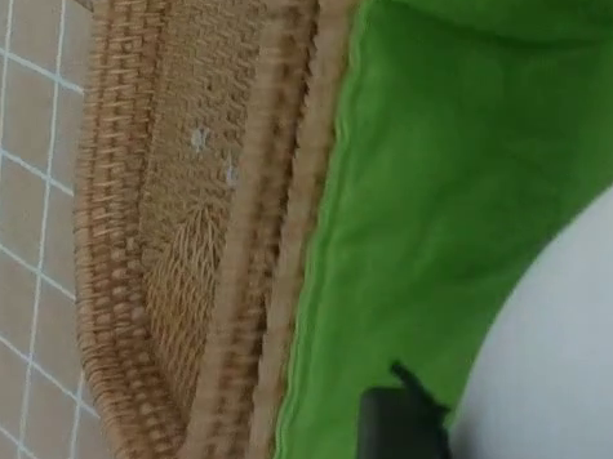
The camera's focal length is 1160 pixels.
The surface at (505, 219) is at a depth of 0.276 m.
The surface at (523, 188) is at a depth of 0.273 m.
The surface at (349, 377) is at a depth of 0.273 m.
